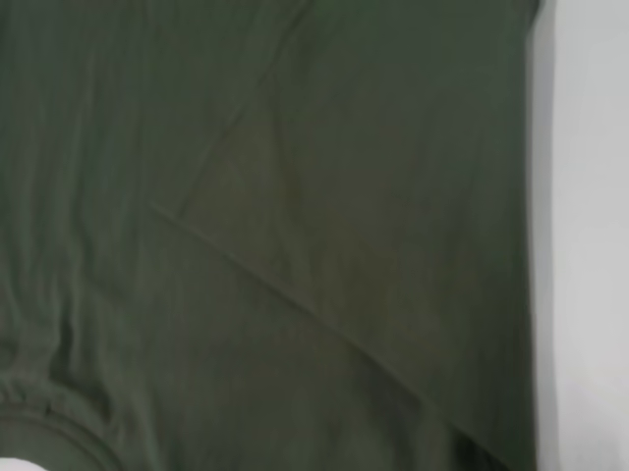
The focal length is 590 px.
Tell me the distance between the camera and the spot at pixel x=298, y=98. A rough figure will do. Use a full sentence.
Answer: Looking through the camera, the spot at pixel x=298, y=98 is about 27 cm away.
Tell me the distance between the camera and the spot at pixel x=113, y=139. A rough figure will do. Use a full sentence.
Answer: Looking through the camera, the spot at pixel x=113, y=139 is about 33 cm away.
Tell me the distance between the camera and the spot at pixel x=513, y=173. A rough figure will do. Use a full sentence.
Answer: Looking through the camera, the spot at pixel x=513, y=173 is about 22 cm away.
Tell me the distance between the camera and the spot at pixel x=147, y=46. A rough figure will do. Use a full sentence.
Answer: Looking through the camera, the spot at pixel x=147, y=46 is about 33 cm away.
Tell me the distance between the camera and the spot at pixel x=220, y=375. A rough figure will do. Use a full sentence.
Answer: Looking through the camera, the spot at pixel x=220, y=375 is about 26 cm away.
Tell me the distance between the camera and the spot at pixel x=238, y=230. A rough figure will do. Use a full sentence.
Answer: Looking through the camera, the spot at pixel x=238, y=230 is about 27 cm away.
